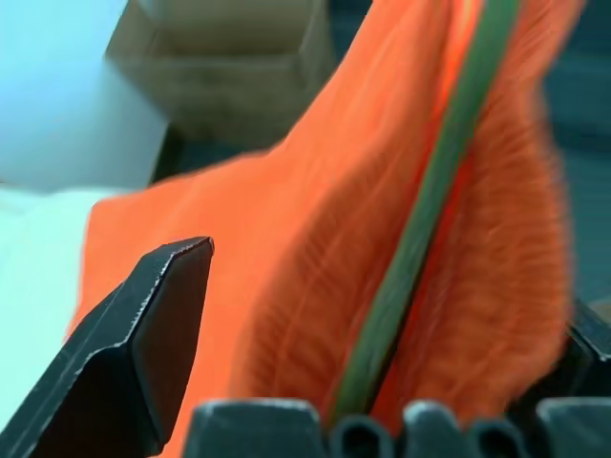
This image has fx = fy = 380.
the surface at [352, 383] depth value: 0.07 meters
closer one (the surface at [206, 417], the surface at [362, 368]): the surface at [206, 417]
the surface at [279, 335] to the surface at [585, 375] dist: 0.06 meters
